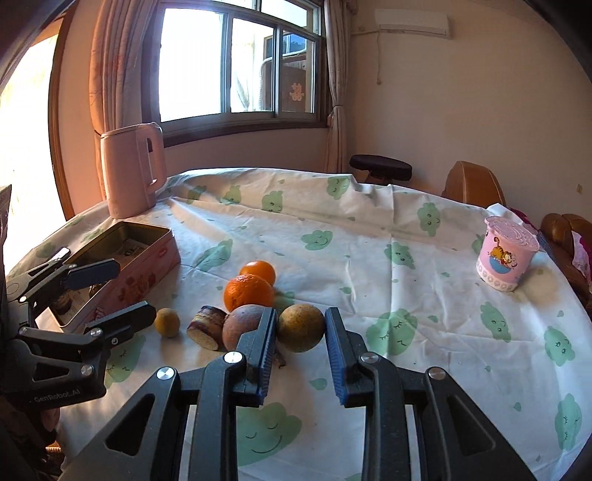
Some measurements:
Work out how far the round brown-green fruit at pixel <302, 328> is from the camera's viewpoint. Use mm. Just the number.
107
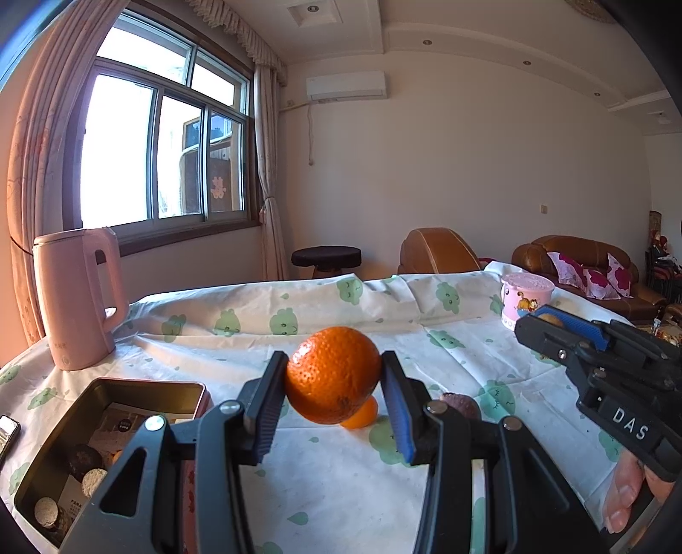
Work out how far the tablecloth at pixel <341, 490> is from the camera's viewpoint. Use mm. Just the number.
148
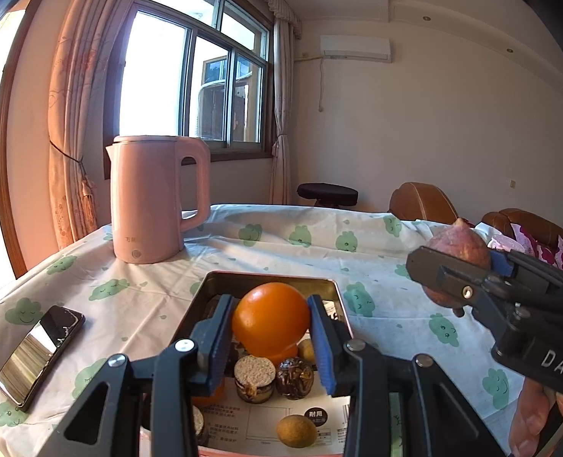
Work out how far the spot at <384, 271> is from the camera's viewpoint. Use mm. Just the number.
379
